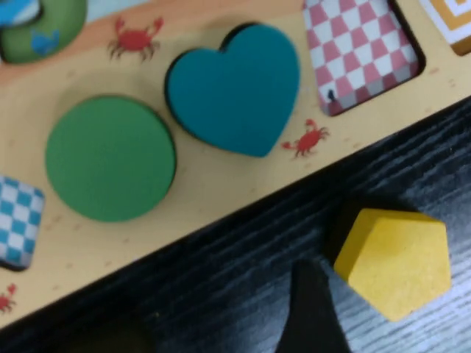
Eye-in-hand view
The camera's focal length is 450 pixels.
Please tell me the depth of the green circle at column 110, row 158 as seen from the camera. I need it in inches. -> About 4.8 in.
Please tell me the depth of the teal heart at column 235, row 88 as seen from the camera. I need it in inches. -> About 4.9 in.
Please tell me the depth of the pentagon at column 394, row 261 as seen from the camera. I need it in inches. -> About 5.7 in.
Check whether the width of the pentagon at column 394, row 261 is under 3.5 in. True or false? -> True.
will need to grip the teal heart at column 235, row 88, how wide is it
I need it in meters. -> About 0.035 m.
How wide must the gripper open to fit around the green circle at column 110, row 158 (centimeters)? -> About 3.5 cm.
